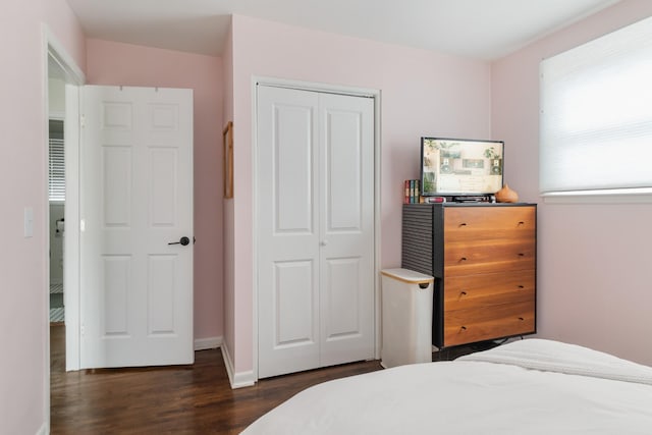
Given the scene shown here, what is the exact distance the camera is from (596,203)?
2490mm

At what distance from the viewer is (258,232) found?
2.65 m

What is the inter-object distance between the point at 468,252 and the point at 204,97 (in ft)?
8.40

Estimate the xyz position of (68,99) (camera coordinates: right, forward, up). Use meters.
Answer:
(-1.94, 2.76, 0.89)

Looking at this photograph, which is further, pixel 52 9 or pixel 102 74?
pixel 102 74

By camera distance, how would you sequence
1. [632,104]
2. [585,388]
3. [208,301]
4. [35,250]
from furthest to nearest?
[208,301], [632,104], [35,250], [585,388]

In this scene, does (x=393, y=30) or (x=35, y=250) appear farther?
(x=393, y=30)

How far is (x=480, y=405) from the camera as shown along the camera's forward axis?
38.4 inches

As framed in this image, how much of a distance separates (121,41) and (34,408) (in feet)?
8.67

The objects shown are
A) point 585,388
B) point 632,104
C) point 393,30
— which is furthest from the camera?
point 393,30

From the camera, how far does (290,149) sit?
2.73m

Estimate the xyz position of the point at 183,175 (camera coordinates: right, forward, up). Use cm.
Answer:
(-114, 294, 33)

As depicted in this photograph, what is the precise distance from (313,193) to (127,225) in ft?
4.84

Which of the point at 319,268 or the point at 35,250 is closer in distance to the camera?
the point at 35,250

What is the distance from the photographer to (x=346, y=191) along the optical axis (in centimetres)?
291

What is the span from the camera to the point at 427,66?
3.18m

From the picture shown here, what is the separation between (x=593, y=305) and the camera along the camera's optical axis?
2.54m

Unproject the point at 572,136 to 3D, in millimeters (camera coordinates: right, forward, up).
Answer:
(1786, 2662, 592)

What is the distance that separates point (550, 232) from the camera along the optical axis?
2832 mm

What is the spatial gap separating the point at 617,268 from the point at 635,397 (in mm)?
1721

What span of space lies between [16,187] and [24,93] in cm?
47

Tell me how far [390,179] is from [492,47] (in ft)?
4.63

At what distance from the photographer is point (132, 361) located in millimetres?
2848
